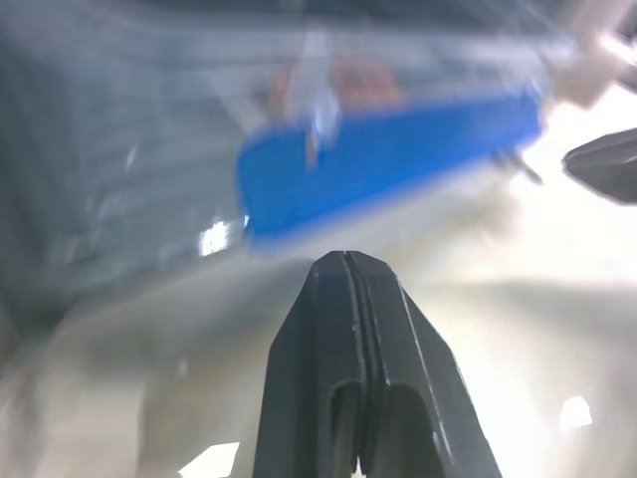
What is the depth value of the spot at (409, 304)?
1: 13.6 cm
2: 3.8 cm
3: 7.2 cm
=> 3: 7.2 cm
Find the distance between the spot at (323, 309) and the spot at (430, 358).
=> 1.9 cm
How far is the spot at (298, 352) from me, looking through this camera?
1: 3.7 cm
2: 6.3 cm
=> 2: 6.3 cm
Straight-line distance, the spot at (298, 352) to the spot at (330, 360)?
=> 0.6 cm
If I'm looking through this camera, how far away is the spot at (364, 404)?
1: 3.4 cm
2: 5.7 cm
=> 2: 5.7 cm
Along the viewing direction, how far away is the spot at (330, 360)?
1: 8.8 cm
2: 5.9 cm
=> 2: 5.9 cm
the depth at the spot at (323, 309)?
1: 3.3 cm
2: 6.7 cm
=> 2: 6.7 cm
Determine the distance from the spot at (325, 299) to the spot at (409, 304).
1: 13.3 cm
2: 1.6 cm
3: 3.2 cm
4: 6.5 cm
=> 2: 1.6 cm
